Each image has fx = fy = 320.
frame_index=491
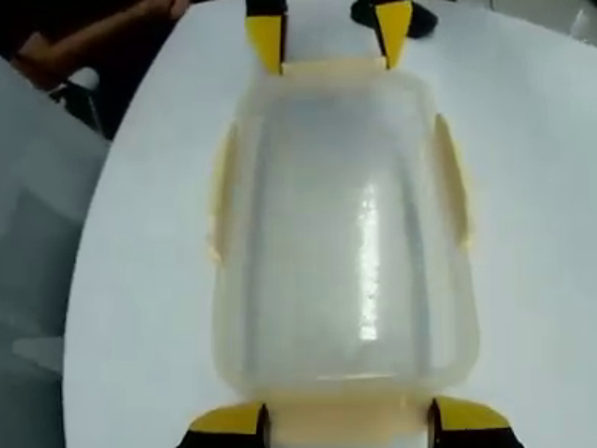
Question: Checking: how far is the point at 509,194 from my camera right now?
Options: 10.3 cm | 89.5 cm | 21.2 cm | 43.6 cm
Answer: 21.2 cm

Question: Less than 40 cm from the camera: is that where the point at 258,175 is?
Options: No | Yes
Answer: Yes

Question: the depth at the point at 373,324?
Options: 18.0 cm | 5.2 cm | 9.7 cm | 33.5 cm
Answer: 18.0 cm

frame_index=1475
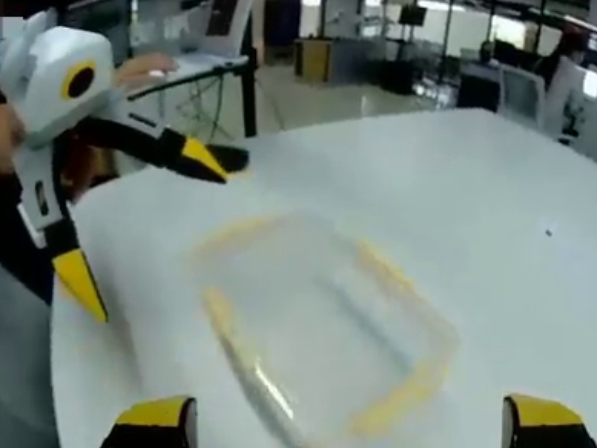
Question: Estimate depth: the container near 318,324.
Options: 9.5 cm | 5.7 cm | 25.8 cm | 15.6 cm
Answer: 25.8 cm

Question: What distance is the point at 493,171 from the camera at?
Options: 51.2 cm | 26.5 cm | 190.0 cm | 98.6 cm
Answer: 51.2 cm

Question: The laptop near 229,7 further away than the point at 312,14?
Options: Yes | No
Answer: No

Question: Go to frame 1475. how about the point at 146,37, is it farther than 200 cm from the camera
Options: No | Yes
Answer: Yes

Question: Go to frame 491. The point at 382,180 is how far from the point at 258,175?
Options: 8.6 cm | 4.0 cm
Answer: 8.6 cm

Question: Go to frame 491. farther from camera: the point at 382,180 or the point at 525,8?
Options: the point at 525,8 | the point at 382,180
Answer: the point at 525,8

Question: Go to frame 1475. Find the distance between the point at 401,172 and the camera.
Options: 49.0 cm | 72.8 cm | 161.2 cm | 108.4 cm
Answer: 49.0 cm

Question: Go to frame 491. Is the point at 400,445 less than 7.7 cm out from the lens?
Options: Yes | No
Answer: No

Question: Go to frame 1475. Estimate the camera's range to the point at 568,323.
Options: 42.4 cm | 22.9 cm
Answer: 22.9 cm

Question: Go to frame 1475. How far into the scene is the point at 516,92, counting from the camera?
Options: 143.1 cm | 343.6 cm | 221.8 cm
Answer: 143.1 cm

